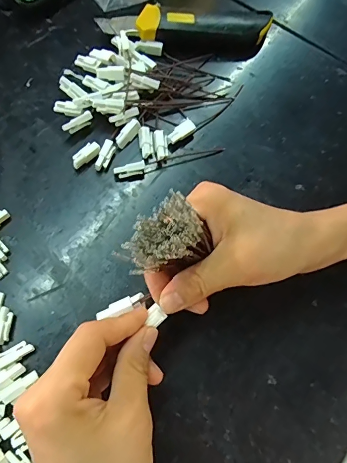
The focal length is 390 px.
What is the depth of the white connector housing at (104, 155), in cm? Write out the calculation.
Opposite edges: (112, 140), (97, 171)
Actual size parallel to the image plane ≈ 2.8 cm
Apparent size = √((112 - 97)² + (171 - 140)²) = 34 px
Distance = focal length · actual size / apparent size = 390 · 2.8 / 34 = 32.1 cm
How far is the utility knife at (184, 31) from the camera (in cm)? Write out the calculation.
Opposite edges: (94, 19), (268, 32)
Actual size parallel to the image plane ≈ 16.0 cm
Apparent size = √((268 - 94)² + (32 - 19)²) = 174 px
Distance = focal length · actual size / apparent size = 390 · 16.0 / 174 = 35.9 cm
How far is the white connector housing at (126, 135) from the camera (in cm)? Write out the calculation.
Opposite edges: (138, 121), (117, 146)
Actual size parallel to the image plane ≈ 2.7 cm
Apparent size = √((138 - 117)² + (146 - 121)²) = 33 px
Distance = focal length · actual size / apparent size = 390 · 2.7 / 33 = 31.9 cm
